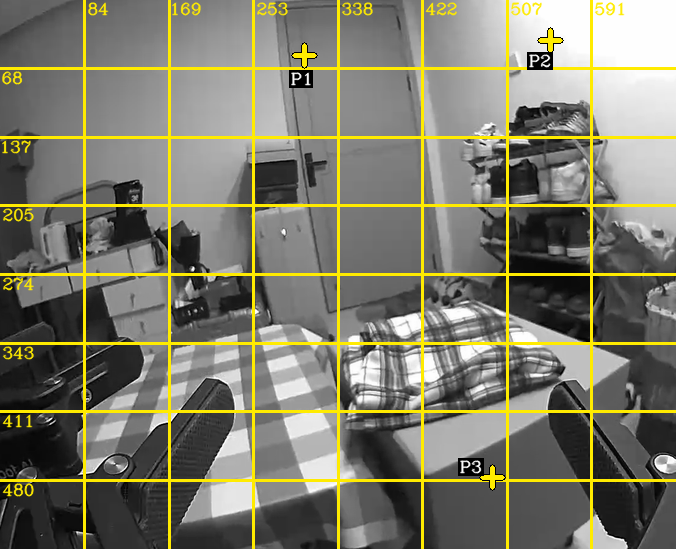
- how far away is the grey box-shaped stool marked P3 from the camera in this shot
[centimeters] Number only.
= 34.4
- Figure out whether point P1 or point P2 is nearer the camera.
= point P2
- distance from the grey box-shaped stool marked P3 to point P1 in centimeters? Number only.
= 236.6
